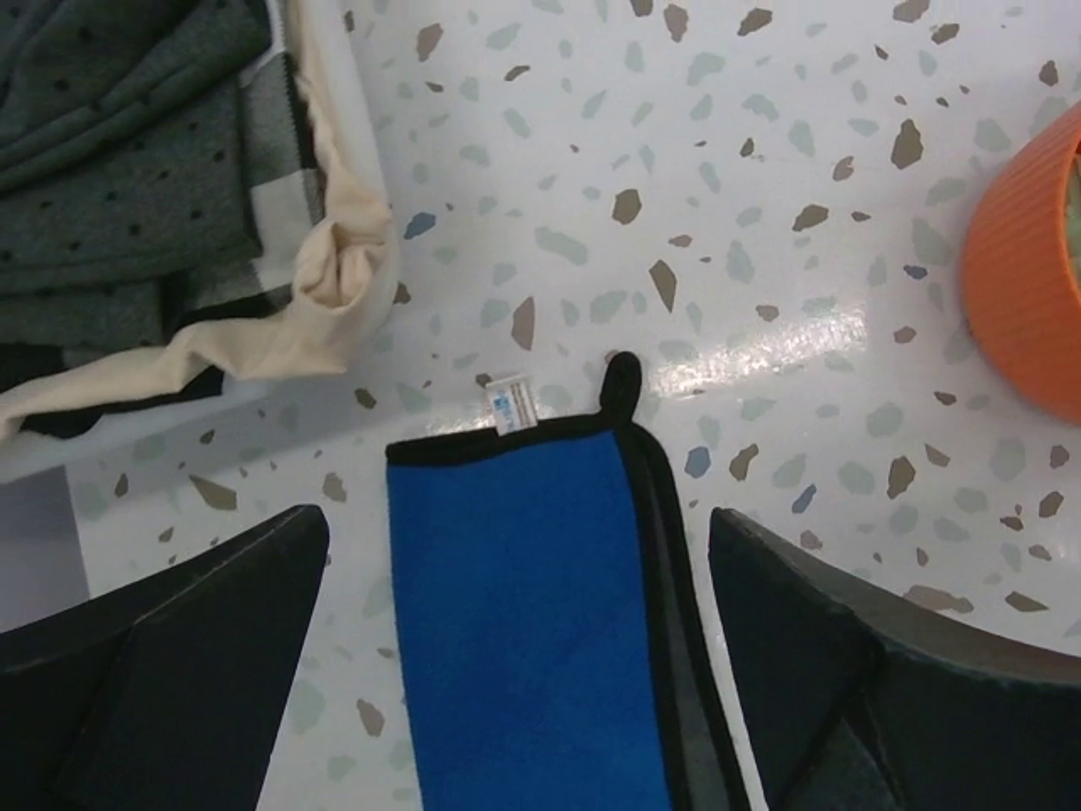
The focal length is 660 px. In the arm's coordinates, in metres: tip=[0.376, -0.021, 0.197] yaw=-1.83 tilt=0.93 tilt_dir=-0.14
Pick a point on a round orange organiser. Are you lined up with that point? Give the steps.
Round orange organiser: at (1019, 286)
Going straight down, the gripper lands at: (585, 489)
Gap right in the picture: about 0.172 m
Gap up in the picture: about 0.081 m
Picture right, in the arm's axes = (cos(yaw), sin(yaw)) = (cos(-1.83), sin(-1.83)) = (-0.256, -0.967)
Picture up, in the arm's axes = (-sin(yaw), cos(yaw)) = (0.967, -0.256)
Move = gap right * picture right + gap up * picture up = 0.172 * (-0.256, -0.967) + 0.081 * (0.967, -0.256) = (0.034, -0.187) m
Goal = tip + move = (0.376, -0.021) + (0.034, -0.187) = (0.410, -0.208) m
Distance to move = sqrt(0.034^2 + (-0.187)^2) = 0.190 m
Lined up (within 0.02 m)? 0.190 >= 0.02, so no
